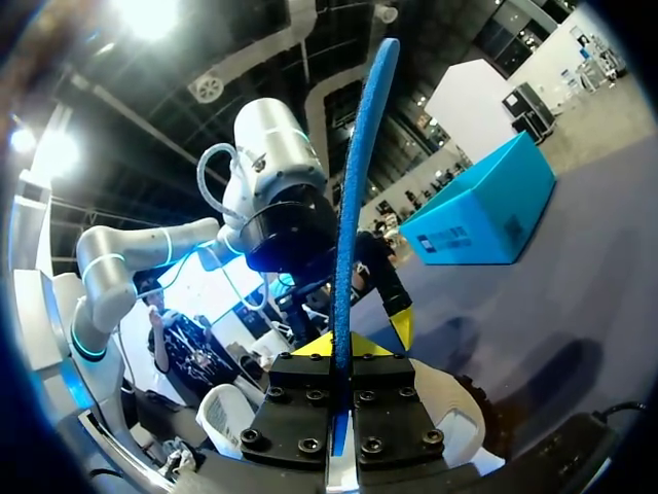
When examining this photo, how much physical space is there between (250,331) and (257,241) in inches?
201.73

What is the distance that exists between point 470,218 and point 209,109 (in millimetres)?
6304

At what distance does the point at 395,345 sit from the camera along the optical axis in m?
0.364

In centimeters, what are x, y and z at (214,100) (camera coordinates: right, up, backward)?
(-329.8, 390.5, -375.8)

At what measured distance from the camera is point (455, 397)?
0.295 ft

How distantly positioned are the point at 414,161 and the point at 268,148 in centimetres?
817.8

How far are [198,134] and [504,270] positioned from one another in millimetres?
6604

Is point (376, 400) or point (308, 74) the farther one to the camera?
point (308, 74)

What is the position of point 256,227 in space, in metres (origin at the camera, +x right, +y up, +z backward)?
(-0.065, 0.019, -0.152)

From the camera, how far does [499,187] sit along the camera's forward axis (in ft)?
0.899

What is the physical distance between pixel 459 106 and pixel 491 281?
6.049 metres

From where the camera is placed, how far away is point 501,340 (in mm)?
183

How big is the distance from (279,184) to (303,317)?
5.63 inches

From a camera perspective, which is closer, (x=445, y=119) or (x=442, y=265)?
(x=442, y=265)

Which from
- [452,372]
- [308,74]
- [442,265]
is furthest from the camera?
[308,74]

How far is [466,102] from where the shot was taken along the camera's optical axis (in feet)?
12.557

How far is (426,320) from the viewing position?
36.0cm

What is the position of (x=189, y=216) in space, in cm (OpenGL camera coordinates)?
(-491.9, 116.8, -559.7)

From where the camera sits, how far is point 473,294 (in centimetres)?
30.7

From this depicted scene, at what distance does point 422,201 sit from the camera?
7269mm

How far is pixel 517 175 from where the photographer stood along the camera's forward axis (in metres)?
0.281

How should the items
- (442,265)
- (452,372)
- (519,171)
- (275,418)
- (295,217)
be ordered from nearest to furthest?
(275,418) → (295,217) → (452,372) → (519,171) → (442,265)

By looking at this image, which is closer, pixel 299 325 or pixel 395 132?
pixel 299 325
